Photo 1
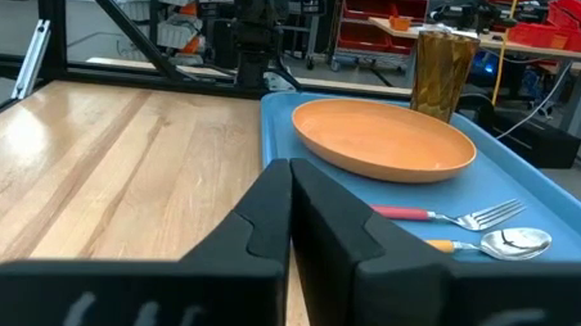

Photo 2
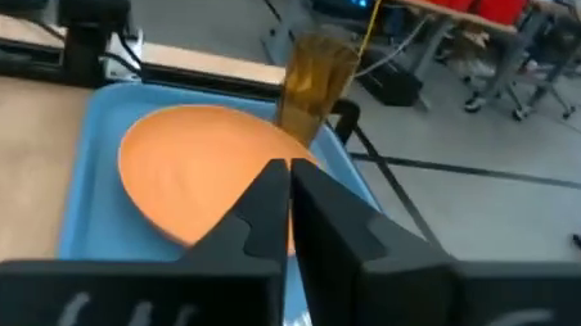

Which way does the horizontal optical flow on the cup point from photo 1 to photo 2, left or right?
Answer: left
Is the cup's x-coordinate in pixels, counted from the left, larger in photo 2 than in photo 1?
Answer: no
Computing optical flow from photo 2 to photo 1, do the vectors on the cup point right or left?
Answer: right
